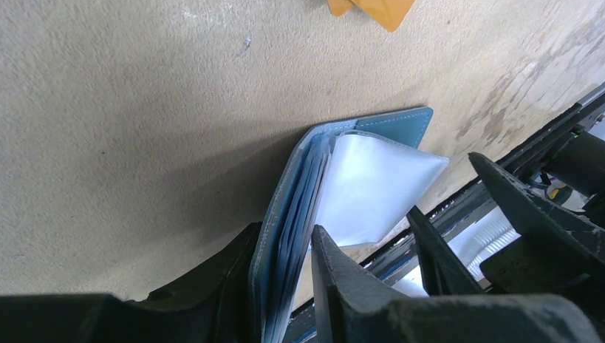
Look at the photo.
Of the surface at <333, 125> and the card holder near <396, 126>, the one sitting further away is the card holder near <396, 126>.
